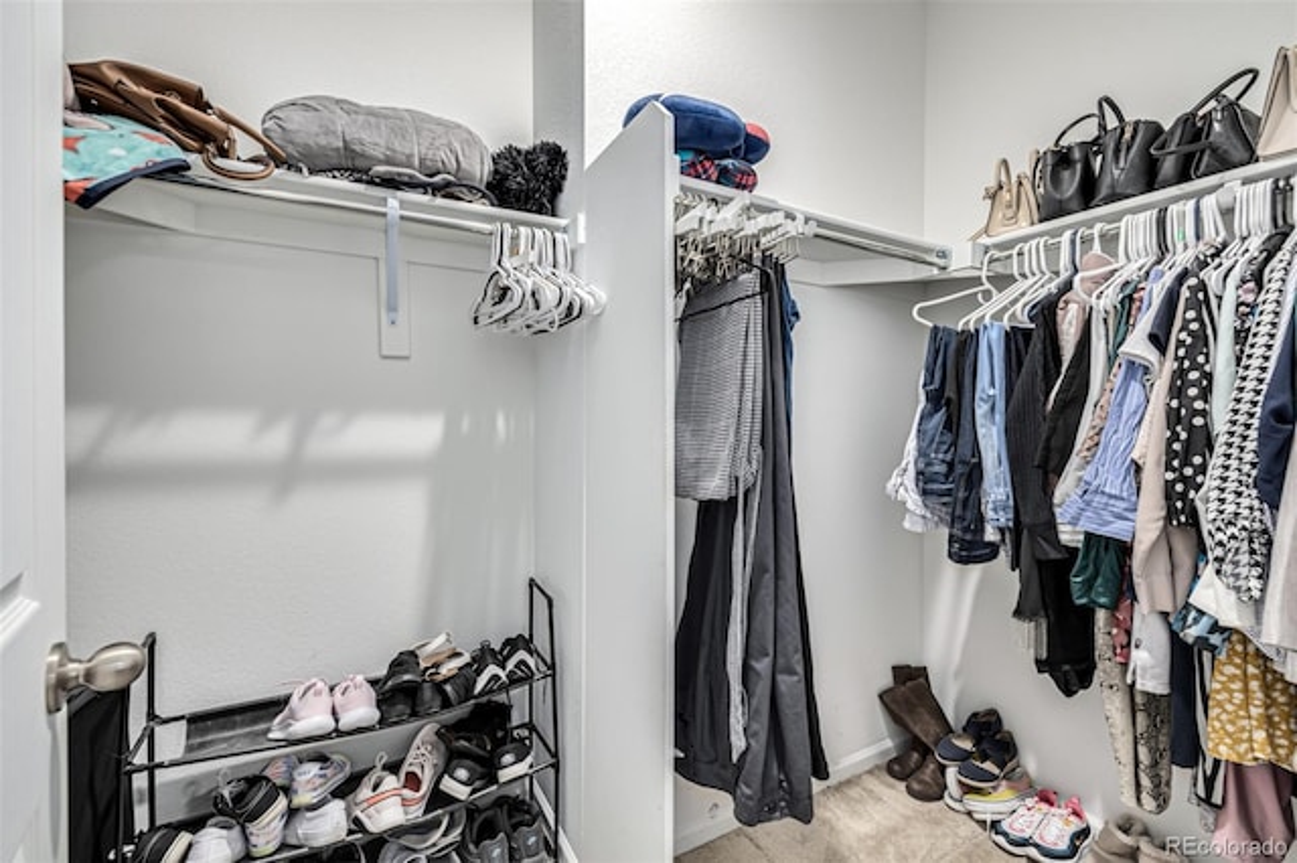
Question: How far away from the viewer does the black handbag at (1208,136) sit? Reply in plain English.
Answer: Judging by eye, the black handbag at (1208,136) is 129.9 centimeters from the camera.

Question: Tell me how long the hanging clothes at (765,626) is, end to end. Reply in plain English.
Answer: Measured end to end, the hanging clothes at (765,626) are approximately 93.0 centimeters.

Question: What's the spatial distance between the black handbag at (1208,136) and the handbag at (173,114)? Reply in plain English.
Answer: A straight line from the black handbag at (1208,136) to the handbag at (173,114) would be 177.3 centimeters long.

